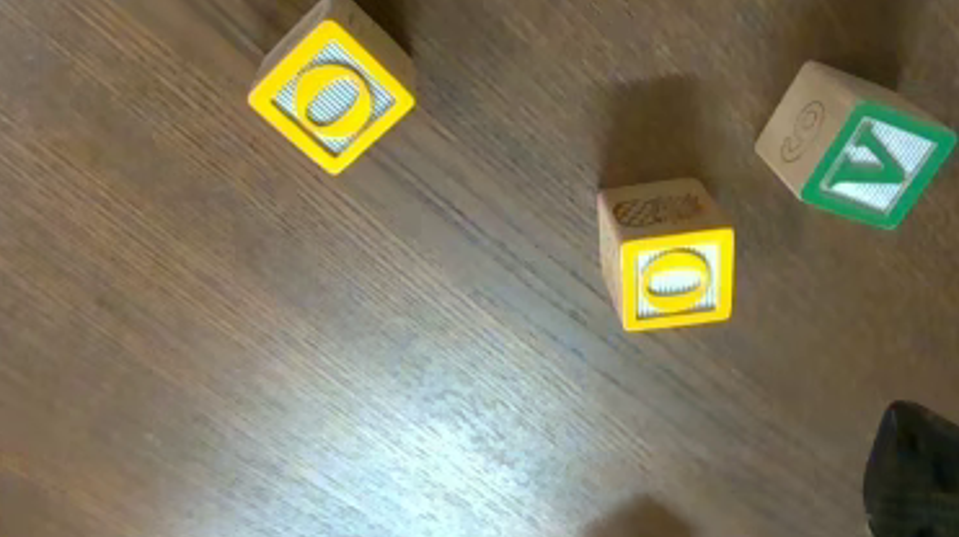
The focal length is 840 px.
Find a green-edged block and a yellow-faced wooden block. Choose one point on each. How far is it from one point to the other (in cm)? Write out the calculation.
Green-edged block: pixel (893, 148), depth ≈ 21.1 cm
Yellow-faced wooden block: pixel (663, 225), depth ≈ 22.7 cm
Difference across the image ≈ 5.7 cm
Depth difference = 22.7 − 21.1 = 1.6 cm
Straight-line distance = √(difference across the image² + depth difference²) = √(5.7² + 1.6²) = 5.9 cm
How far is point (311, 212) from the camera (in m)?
0.254
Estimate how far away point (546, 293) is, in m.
0.267
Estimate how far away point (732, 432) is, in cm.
29.3
